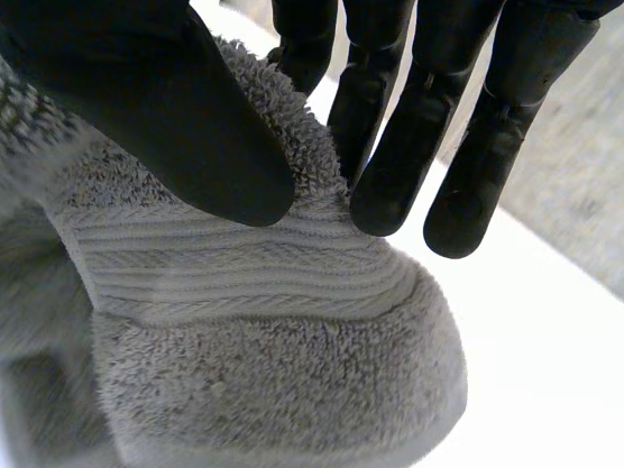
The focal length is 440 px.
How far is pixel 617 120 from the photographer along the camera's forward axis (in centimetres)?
54.6

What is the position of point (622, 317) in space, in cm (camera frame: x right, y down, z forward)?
(38.2, 10.2, 53.5)

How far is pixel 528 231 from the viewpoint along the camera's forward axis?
60.9 cm

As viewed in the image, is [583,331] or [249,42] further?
[249,42]

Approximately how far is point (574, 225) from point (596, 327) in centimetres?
15.9

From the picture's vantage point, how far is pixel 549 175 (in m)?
0.606

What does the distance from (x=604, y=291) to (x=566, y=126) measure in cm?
22.2

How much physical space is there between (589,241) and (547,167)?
115mm

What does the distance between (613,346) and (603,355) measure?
3.2 cm

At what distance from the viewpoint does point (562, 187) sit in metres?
0.599

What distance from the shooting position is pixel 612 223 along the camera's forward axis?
22.45 inches

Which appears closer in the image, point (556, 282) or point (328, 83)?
point (556, 282)

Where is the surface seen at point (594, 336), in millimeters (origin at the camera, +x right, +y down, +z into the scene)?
(313, 113, 482)

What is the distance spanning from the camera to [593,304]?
0.532 metres

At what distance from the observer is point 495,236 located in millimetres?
567

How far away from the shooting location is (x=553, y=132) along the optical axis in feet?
1.946

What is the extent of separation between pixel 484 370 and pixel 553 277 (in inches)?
9.02

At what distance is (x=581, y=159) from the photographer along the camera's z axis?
57.8cm

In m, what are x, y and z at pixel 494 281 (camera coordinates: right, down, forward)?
(0.200, 0.052, 0.482)

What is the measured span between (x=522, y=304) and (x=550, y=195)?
0.216m
